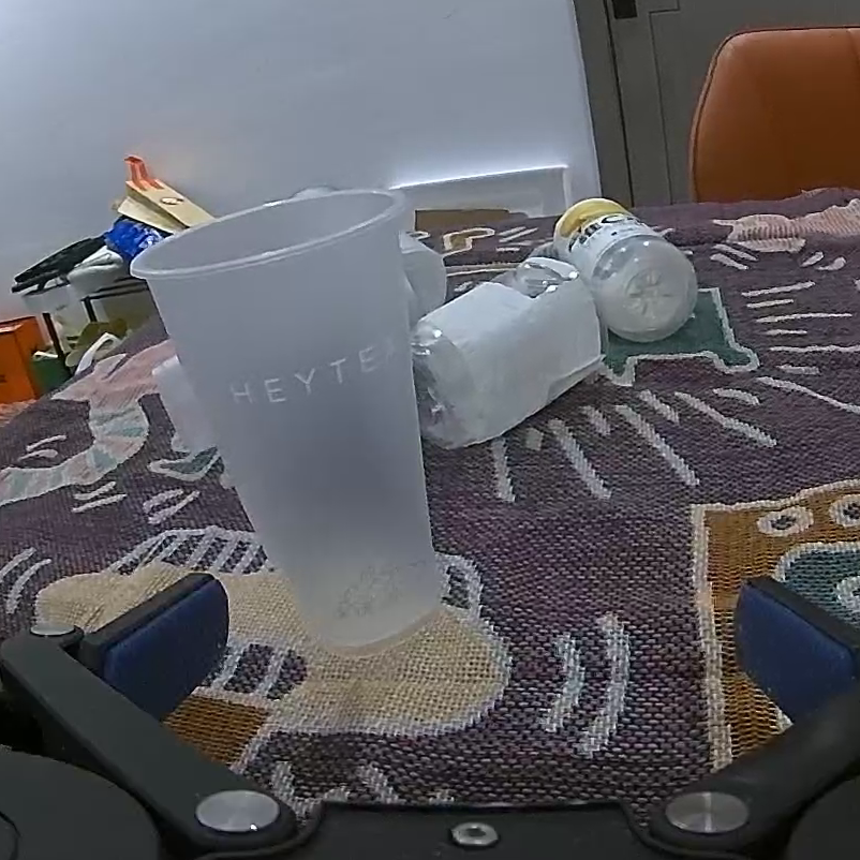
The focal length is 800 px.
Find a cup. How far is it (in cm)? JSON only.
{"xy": [281, 304], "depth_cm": 21.6}
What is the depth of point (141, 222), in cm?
204.0
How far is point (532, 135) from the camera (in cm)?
191.0
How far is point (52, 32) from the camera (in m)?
1.954
